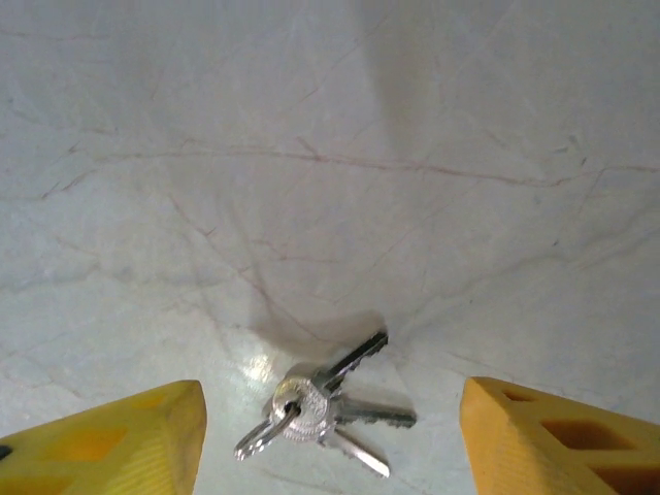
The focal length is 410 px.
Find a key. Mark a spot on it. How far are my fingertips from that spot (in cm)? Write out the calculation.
Where the fingertips would meet: at (331, 401), depth ≈ 9.3 cm
Key: at (352, 409), depth ≈ 11.8 cm
Forward = object depth - fingertip depth = 11.8 - 9.3 = 2.5 cm
Right of the fingertips ≈ 0.6 cm
Down from the fingertips ≈ 1.2 cm
Total distance = √(forward² + right² + down²) = √(2.5² + 0.6² + 1.2²) = 2.8 cm
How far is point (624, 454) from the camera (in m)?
0.06
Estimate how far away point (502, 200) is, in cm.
10.1
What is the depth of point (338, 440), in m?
0.12
